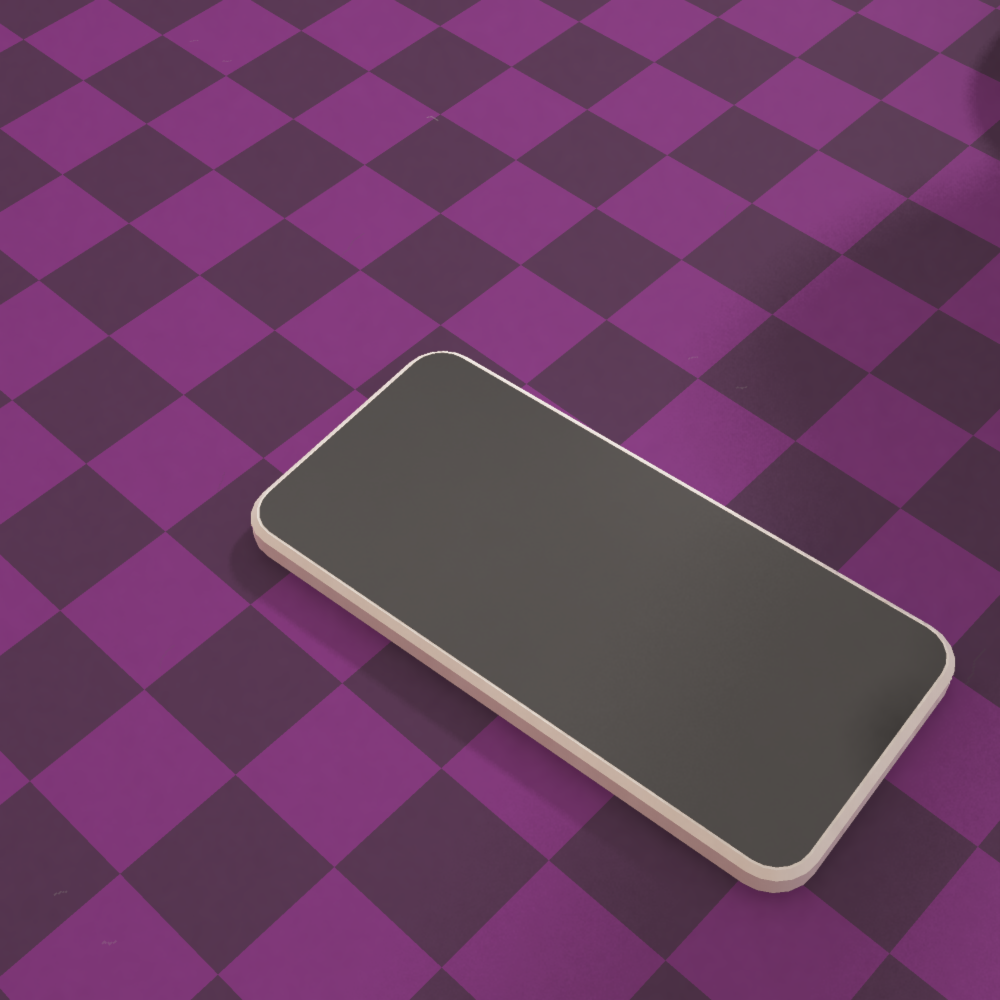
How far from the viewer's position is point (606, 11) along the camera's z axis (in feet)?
1.538

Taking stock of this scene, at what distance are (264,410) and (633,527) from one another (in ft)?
0.311

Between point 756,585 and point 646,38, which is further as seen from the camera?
point 646,38

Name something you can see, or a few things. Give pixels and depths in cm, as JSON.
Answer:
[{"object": "phone", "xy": [611, 614], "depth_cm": 32.6}]

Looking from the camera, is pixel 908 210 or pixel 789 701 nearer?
pixel 789 701

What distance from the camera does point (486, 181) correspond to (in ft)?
1.388

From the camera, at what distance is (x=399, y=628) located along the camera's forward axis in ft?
1.071

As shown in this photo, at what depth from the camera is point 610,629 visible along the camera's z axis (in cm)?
32.4

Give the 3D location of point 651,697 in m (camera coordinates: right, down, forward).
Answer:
(0.030, 0.039, 0.314)

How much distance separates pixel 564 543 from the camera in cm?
33.8

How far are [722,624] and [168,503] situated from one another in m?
0.127

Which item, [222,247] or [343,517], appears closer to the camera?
[343,517]

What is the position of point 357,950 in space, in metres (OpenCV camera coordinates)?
(-0.026, 0.083, 0.292)

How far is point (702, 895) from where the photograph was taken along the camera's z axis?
0.974ft

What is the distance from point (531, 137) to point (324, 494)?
0.139 metres

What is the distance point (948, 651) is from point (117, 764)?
16.8cm

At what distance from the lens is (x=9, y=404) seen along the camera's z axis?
377 millimetres

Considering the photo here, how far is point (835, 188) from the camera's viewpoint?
41.8 centimetres
